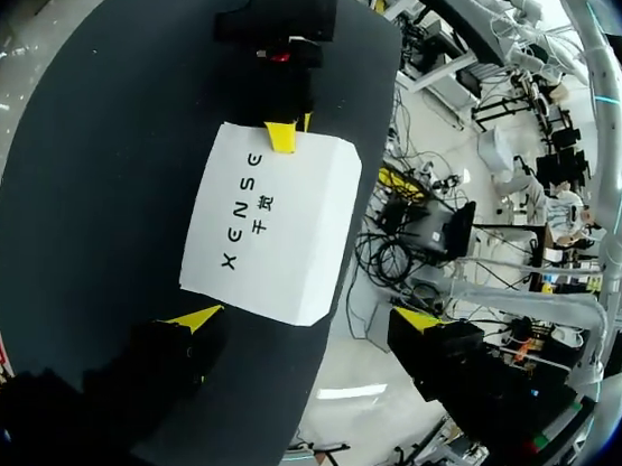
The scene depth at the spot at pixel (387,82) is 15 inches.
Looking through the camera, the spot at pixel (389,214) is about 45 inches away.
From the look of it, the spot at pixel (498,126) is 59 inches from the camera.
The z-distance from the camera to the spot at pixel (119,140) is 9 inches.
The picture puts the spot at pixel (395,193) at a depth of 47 inches.
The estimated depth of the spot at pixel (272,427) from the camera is 13 inches.
